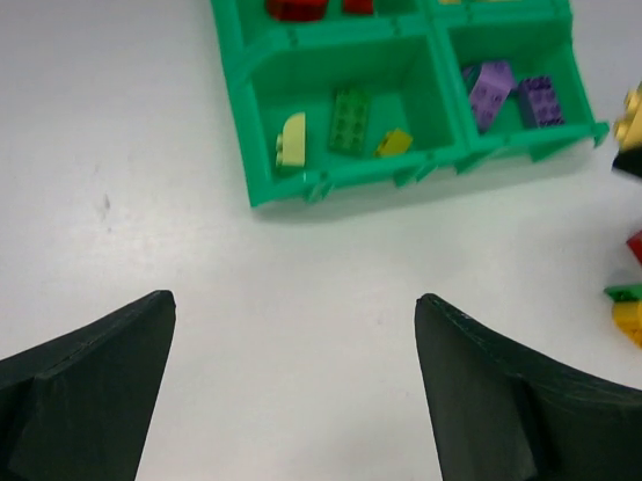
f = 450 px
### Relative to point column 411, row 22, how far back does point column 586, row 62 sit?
By about 0.122m.

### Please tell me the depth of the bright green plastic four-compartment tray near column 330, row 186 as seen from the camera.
0.359m from the camera.

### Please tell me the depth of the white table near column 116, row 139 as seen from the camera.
It's roughly 0.405m from the lens.

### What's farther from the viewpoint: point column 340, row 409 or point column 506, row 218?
Point column 506, row 218.

